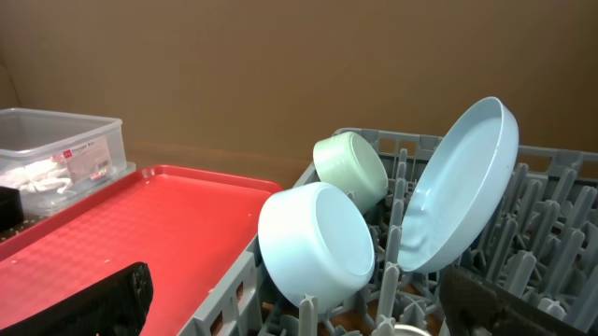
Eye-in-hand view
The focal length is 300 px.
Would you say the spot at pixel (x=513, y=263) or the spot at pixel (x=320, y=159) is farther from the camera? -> the spot at pixel (x=320, y=159)
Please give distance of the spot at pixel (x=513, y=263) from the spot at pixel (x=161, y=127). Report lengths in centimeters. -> roughly 71.9cm
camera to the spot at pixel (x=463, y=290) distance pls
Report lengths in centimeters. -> roughly 8.2cm
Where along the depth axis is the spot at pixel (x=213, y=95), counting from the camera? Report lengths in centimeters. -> roughly 65.5cm
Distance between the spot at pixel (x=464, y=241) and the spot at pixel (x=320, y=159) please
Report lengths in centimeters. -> roughly 19.3cm
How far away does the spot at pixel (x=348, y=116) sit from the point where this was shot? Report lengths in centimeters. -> roughly 59.0cm
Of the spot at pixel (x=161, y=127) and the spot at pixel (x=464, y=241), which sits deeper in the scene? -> the spot at pixel (x=161, y=127)
